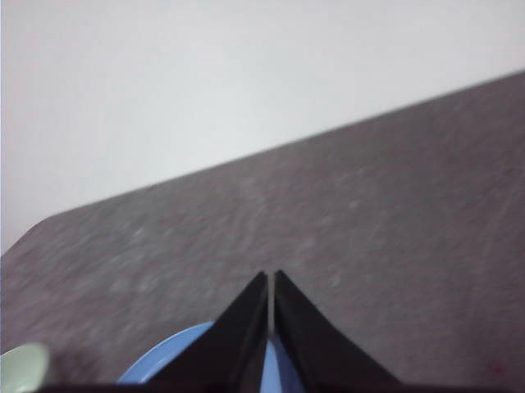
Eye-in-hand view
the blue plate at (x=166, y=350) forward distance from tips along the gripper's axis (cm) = 20.3
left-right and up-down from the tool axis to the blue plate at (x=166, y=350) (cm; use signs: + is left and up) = [+10.8, -22.3]
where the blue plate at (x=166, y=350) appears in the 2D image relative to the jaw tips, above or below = below
